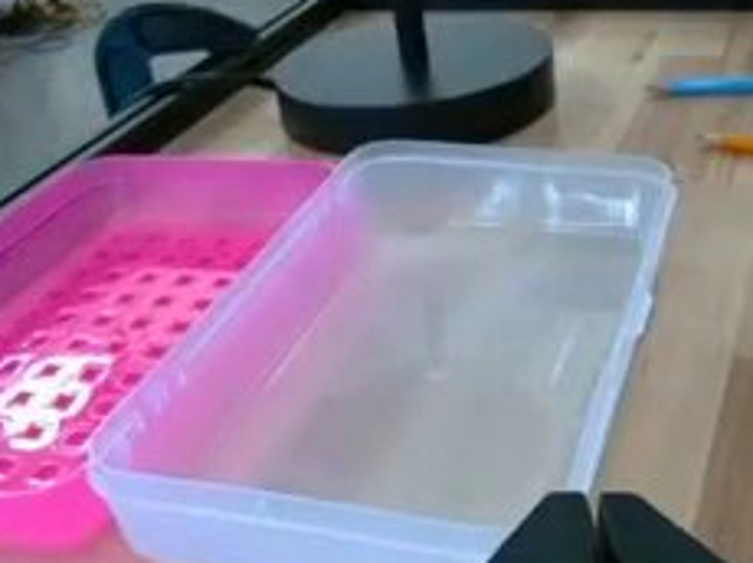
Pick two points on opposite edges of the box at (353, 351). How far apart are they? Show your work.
Actual size ≈ 13.5 cm
Edges: (199, 322), (621, 402)
Apparent size = √((621 − 199)² + (402 − 322)²) = 430 px
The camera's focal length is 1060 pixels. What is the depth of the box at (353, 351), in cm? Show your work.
Depth = focal length × actual size / apparent size = 1060 × 13.5 / 430 = 33.3 cm
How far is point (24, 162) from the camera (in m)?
2.931
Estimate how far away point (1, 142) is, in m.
3.065
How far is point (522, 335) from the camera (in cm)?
37.6
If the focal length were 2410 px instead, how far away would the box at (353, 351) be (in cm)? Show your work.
Depth = focal length × actual size / apparent size = 2410 × 13.5 / 430 = 75.7 cm
